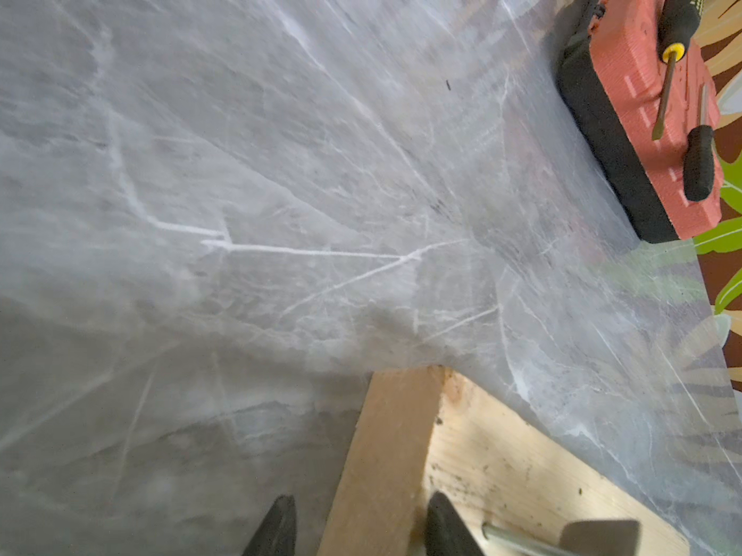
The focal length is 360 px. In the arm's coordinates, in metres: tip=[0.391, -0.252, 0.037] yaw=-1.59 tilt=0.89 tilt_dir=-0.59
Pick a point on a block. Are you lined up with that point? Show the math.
Block: at (378, 497)
Where the gripper would land if lowered straight down: (305, 495)
Gap right in the picture ≈ 0.013 m
Gap up in the picture ≈ 0.002 m
Picture right, in the arm's axes = (cos(yaw), sin(yaw)) = (cos(-1.59), sin(-1.59)) = (-0.019, -1.000)
Picture up, in the arm's axes = (-sin(yaw), cos(yaw)) = (1.000, -0.019)
Move = gap right · picture right + gap up · picture up = 0.013 · (-0.019, -1.000) + 0.002 · (1.000, -0.019) = (0.002, -0.013) m
Goal = tip + move = (0.391, -0.252) + (0.002, -0.013) = (0.393, -0.265) m
Length of the move = √(0.002² + (-0.013)²) = 0.013 m
Lined up (within 0.02 m)? 0.013 < 0.02, so yes
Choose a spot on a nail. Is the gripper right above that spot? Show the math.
Nail: at (539, 555)
Where the gripper would land if lowered straight down: (305, 495)
Gap right in the picture ≈ 0.051 m
Gap up in the picture ≈ -0.013 m
Picture right, in the arm's axes = (cos(yaw), sin(yaw)) = (cos(-1.59), sin(-1.59)) = (-0.019, -1.000)
Picture up, in the arm's axes = (-sin(yaw), cos(yaw)) = (1.000, -0.019)
Move = gap right · picture right + gap up · picture up = 0.051 · (-0.019, -1.000) + (-0.013) · (1.000, -0.019) = (-0.014, -0.051) m
Goal = tip + move = (0.391, -0.252) + (-0.014, -0.051) = (0.377, -0.303) m
Length of the move = √((-0.014)² + (-0.051)²) = 0.053 m
Lined up (within 0.02 m)? 0.053 ≥ 0.02, so no
